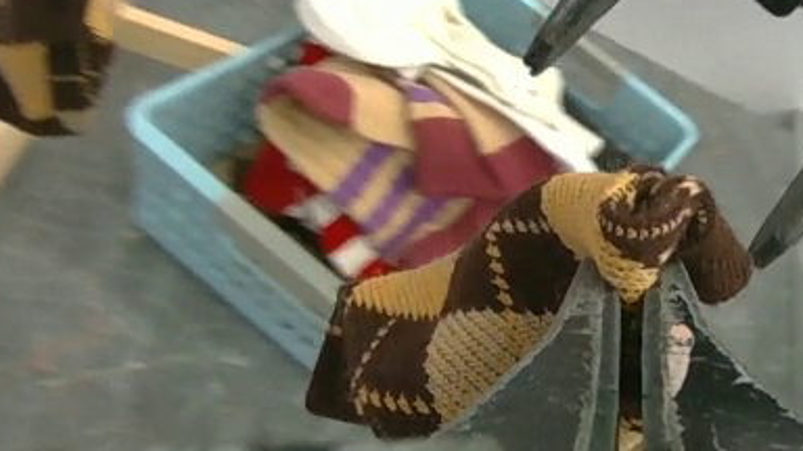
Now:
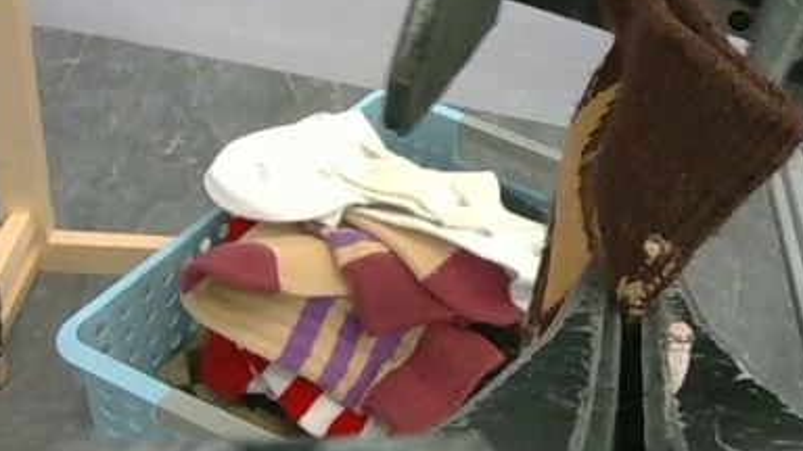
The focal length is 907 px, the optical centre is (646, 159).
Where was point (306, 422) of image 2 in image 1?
[336, 258]
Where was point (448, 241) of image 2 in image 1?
[517, 125]
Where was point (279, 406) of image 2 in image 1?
[315, 236]
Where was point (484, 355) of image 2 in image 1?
hidden
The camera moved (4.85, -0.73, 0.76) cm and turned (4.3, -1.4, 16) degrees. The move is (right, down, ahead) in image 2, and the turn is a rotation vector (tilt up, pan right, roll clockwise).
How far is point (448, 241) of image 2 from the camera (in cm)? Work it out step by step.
Match in image 1: (517, 125)
Lens distortion: small
With the camera's turn undone = (517, 125) rotated by (-4.3, 1.4, -16) degrees = (544, 226)
Shift in x = 544 - 448 = 96 px
Pixels from centre = 544 - 646 = -102 px
Depth = (focal length * move right - pixels from centre * move ahead) / shift = (907 * 4.85 - (-102) * 0.76) / 96 = (4398.95 - (-77.52)) / 96 = 4476.47 / 96 = 46.6 cm
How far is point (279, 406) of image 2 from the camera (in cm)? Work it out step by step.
Match in image 1: (315, 236)
Lens distortion: small
With the camera's turn undone = (315, 236) rotated by (-4.3, 1.4, -16) degrees = (379, 389)
Shift in x = 379 - 279 = 100 px
Pixels from centre = 379 - 646 = -267 px
Depth = (focal length * move right - pixels from centre * move ahead) / shift = (907 * 4.85 - (-267) * 0.76) / 100 = (4398.95 - (-202.92)) / 100 = 4601.87 / 100 = 46.0 cm
